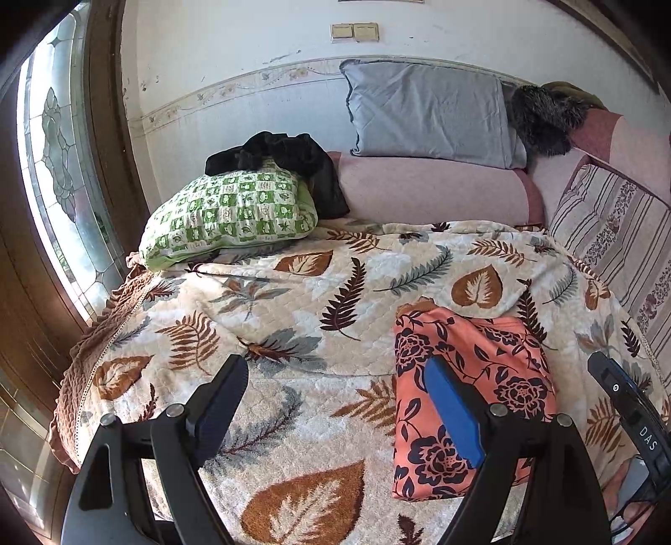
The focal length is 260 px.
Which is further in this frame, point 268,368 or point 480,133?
point 480,133

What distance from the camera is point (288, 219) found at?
602mm

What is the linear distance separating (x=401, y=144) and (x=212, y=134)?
76.6 centimetres

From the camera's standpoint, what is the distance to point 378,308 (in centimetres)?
47.1

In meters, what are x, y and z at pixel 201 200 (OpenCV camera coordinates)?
(-0.347, -0.230, 0.578)

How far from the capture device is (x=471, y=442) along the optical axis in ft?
0.205

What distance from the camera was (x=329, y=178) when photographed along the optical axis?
70.0cm

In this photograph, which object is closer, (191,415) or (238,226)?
(191,415)

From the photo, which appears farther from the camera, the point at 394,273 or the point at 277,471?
the point at 394,273

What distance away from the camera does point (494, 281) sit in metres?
0.505

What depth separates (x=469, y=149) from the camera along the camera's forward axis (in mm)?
685

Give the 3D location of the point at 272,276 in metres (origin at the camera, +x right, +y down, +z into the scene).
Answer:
(-0.133, -0.025, 0.546)

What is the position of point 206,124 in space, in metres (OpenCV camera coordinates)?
(-0.543, -0.693, 0.827)

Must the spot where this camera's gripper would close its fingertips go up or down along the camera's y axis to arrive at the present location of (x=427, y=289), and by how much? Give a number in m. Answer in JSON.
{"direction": "up", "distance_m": 0.033}

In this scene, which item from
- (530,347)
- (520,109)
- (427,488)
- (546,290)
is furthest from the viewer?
(520,109)

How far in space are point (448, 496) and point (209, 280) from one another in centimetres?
60.8

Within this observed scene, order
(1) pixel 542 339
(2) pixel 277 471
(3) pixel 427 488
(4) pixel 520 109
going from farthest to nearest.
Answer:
1. (4) pixel 520 109
2. (1) pixel 542 339
3. (2) pixel 277 471
4. (3) pixel 427 488

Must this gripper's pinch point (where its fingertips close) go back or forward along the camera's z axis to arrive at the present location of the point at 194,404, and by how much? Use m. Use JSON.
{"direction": "back", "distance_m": 0.057}

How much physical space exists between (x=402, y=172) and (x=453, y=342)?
1.859 ft

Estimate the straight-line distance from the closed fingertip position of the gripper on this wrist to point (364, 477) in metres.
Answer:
0.210

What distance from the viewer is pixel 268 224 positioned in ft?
1.970

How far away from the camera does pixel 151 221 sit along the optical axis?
0.595 m

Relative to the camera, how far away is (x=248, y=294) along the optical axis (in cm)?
52.6

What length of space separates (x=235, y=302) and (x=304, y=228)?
0.251 m

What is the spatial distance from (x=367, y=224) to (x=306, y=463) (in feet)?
2.022

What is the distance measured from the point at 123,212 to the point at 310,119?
909mm

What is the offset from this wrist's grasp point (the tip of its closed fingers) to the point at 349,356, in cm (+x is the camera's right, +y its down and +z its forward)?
(2.3, 7.0, 25.6)
